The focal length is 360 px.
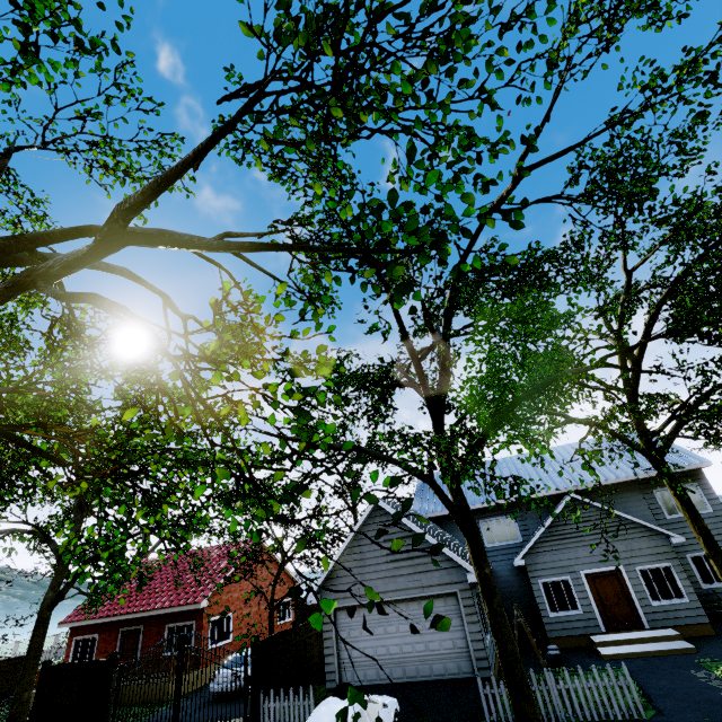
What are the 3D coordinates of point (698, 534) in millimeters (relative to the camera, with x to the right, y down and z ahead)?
(11034, 5655, 11789)

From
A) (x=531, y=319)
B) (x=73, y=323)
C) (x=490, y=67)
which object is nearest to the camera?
(x=490, y=67)

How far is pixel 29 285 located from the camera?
3580 mm

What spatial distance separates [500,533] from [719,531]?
9921 mm

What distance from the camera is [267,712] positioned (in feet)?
39.7

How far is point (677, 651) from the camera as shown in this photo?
12.8m

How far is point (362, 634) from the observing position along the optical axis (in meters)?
13.8

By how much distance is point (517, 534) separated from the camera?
20.1 m

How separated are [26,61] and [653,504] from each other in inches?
1033

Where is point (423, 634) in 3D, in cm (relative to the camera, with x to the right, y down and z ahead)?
(228, 996, 1314)

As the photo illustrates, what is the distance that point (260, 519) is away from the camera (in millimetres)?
3971

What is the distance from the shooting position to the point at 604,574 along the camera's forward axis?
15859 mm

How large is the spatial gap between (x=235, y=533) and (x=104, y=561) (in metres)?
14.0

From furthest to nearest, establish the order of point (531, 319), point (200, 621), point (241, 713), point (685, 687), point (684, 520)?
1. point (200, 621)
2. point (684, 520)
3. point (241, 713)
4. point (685, 687)
5. point (531, 319)

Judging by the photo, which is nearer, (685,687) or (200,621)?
(685,687)

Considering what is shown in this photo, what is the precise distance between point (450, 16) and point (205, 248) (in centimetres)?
282

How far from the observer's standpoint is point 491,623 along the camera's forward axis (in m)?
8.92

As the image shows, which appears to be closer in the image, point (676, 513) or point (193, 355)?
point (193, 355)

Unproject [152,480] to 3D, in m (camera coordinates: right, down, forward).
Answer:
(-3.43, 1.96, 5.94)

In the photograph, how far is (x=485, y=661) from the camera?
12.1 m

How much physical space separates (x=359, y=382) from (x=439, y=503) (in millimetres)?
13137

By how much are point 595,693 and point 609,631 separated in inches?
281
